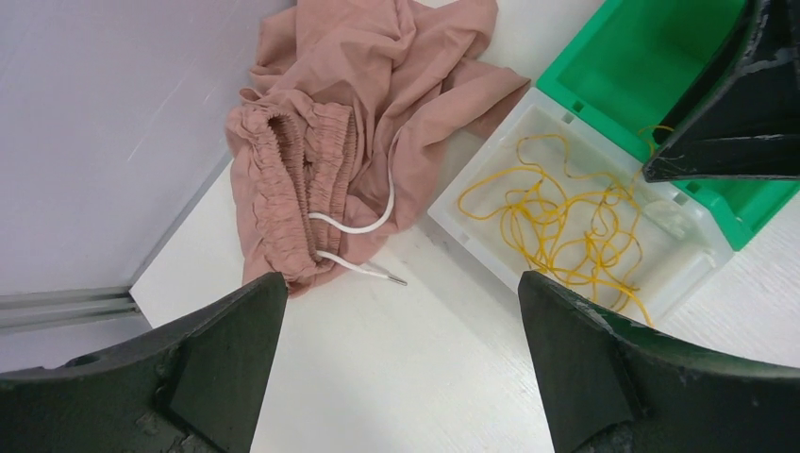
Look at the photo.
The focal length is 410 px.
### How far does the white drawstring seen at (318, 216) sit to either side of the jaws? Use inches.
Left: 3.0 inches.

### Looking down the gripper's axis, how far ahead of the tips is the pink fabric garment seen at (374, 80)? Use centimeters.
25.3 centimeters.

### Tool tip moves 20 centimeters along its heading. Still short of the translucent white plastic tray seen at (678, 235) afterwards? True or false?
False.

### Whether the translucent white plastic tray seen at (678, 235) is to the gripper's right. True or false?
True.

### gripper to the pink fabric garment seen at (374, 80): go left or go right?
Left.

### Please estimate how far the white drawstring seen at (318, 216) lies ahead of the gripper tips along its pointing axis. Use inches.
6.4 inches.

